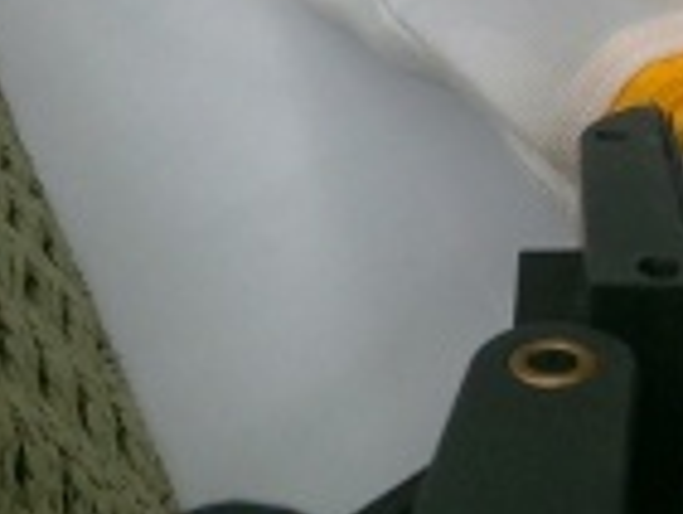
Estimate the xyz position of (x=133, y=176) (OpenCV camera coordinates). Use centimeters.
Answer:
(-4.7, -1.9, 26.0)

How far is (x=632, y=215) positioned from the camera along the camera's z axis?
0.09m

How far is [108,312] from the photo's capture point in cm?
23.7

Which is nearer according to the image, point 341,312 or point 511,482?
point 511,482

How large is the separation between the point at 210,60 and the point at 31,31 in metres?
0.06

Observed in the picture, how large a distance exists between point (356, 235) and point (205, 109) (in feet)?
0.20

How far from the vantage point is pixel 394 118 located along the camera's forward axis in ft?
0.79

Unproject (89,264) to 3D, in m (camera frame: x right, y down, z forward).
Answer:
(-0.053, 0.001, 0.248)

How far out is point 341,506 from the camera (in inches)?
7.53

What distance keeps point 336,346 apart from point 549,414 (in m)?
0.15

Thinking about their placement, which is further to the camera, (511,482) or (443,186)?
(443,186)

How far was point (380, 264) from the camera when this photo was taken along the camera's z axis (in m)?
0.22

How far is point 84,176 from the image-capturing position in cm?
26.6

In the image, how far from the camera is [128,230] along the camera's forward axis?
0.25 metres

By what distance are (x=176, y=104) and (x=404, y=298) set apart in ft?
0.30

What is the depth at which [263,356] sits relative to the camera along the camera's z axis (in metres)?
0.22

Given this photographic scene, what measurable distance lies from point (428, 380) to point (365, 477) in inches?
0.80

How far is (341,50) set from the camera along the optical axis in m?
0.26

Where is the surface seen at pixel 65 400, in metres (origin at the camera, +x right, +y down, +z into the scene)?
(-0.041, 0.021, 0.180)
